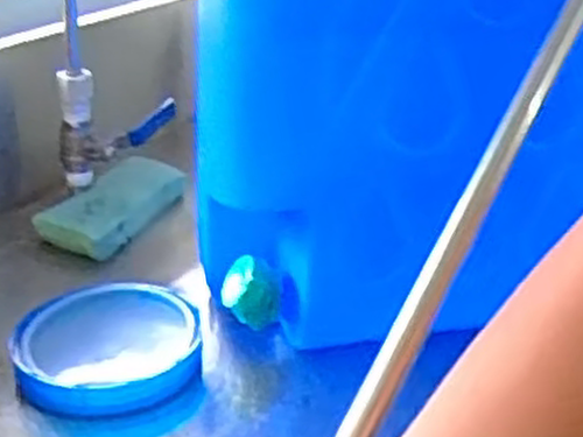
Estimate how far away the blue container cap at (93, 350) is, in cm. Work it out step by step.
Opposite edges: (8, 350), (202, 350)
Physical span ~ 12.9 cm
Span in pixels = 202 - 8 = 194 px
Focal length ~ 880 px
Depth = focal length * physical span / span in pixels = 880 * 12.9 / 194 = 58.5 cm
